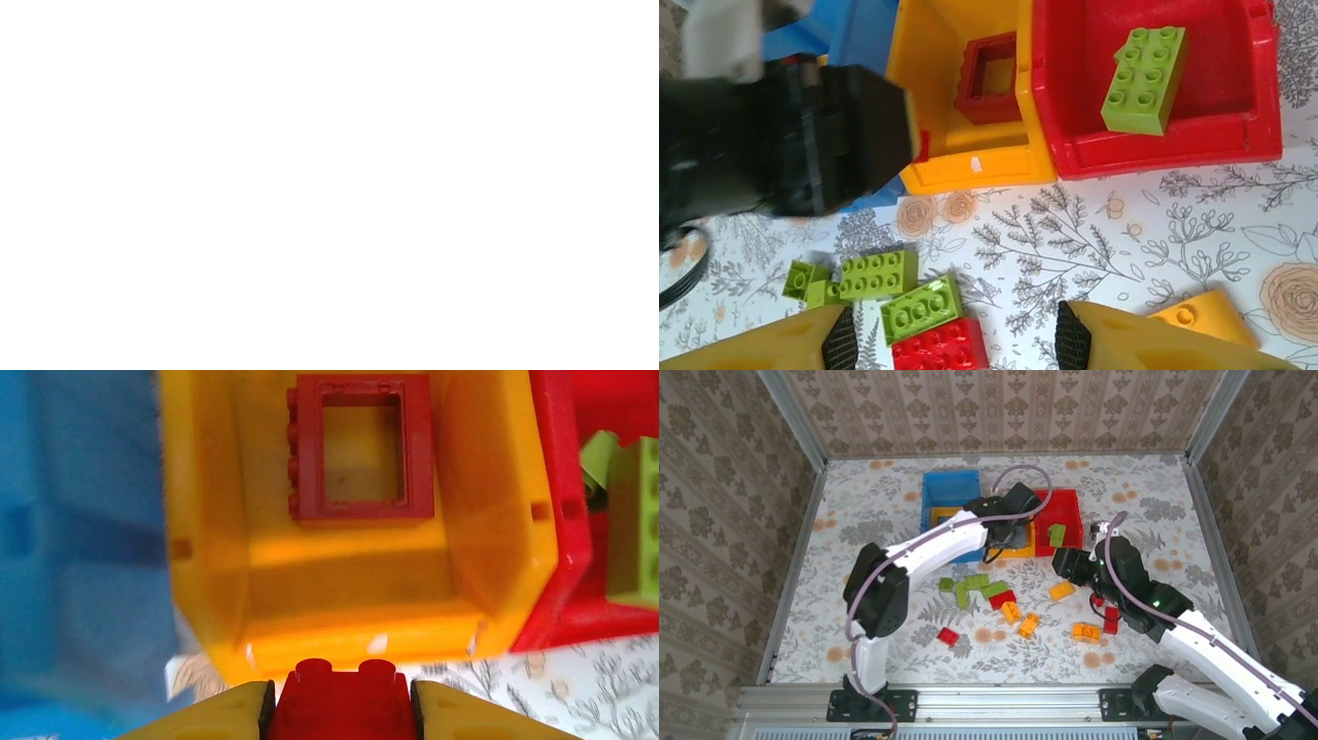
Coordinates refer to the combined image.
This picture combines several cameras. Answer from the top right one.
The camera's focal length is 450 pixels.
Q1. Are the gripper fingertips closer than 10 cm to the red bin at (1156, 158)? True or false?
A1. False.

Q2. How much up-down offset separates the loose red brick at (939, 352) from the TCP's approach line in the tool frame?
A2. 17.6 cm down.

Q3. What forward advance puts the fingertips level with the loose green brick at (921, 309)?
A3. ~18.1 cm.

